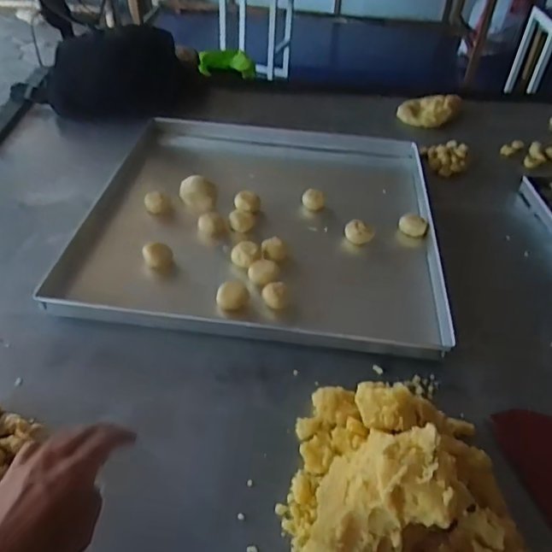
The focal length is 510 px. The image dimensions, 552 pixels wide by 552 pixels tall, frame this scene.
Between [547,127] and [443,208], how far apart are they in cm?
41.6

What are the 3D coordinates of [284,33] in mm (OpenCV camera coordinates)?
(45, -1228, 2609)

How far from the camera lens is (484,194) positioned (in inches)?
35.42

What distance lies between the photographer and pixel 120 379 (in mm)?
584

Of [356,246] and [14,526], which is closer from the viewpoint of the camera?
[14,526]

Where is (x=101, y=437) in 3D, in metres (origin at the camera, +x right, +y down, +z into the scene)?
(-0.138, 0.128, 0.408)

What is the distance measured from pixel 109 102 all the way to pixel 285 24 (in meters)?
1.866

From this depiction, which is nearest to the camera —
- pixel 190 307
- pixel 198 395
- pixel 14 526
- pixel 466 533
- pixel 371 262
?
pixel 14 526

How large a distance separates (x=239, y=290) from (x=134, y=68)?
600 mm

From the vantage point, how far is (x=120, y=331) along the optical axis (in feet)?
2.052

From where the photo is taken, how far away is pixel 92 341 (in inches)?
24.36

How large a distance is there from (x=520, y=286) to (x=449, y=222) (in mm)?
145

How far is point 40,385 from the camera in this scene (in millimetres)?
577

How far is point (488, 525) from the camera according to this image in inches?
17.60

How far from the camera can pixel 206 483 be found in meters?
0.506

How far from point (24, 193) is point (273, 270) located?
43.2 centimetres

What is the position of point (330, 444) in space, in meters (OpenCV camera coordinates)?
(0.055, 0.171, 0.521)

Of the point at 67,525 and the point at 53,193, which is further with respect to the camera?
the point at 53,193

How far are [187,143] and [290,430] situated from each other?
605 mm

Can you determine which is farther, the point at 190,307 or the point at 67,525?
the point at 190,307

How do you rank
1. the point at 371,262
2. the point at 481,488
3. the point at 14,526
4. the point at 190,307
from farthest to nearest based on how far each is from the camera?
the point at 371,262 > the point at 190,307 > the point at 481,488 > the point at 14,526

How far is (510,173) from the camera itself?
96.0 centimetres

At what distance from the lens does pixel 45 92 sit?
41.00 inches
